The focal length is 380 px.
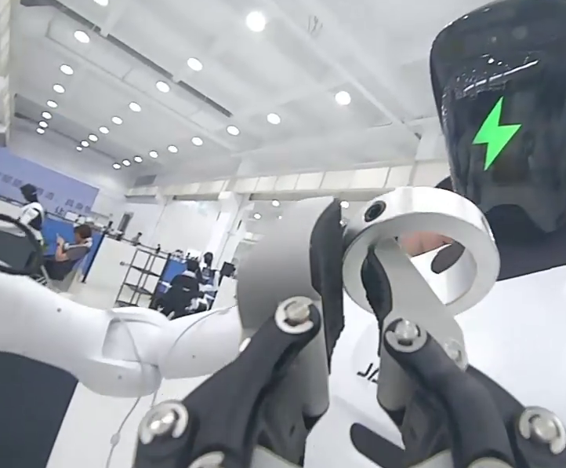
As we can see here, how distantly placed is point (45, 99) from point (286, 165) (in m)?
4.851

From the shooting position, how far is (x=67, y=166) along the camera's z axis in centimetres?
820.9

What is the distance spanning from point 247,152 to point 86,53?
339.3 centimetres

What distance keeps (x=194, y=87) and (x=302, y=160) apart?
2.490m

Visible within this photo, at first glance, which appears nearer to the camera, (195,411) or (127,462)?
(195,411)

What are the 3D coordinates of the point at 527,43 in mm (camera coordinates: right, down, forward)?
(202, -160, 278)

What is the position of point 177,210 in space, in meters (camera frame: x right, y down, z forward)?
(-2.146, -0.492, 8.184)

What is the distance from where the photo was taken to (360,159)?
7557mm

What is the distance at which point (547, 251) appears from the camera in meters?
0.302

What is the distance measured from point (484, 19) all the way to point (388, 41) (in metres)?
5.322

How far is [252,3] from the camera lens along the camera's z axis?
202.46 inches

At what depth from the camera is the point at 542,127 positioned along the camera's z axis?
28.6 centimetres

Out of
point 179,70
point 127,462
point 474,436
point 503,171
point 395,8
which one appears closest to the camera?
point 474,436

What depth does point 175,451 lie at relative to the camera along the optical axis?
0.070m

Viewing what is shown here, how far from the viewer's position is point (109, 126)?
8336 millimetres

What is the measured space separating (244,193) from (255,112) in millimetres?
1787

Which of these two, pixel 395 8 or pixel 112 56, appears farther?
pixel 112 56

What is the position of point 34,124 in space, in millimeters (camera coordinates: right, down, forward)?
(-4904, -2165, 8131)

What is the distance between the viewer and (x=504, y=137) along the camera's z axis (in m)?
0.306

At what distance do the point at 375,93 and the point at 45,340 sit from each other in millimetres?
6082

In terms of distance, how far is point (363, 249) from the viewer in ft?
0.373

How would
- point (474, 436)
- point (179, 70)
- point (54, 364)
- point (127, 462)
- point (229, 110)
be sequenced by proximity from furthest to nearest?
point (229, 110), point (179, 70), point (127, 462), point (54, 364), point (474, 436)

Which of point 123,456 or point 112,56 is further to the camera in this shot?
point 112,56
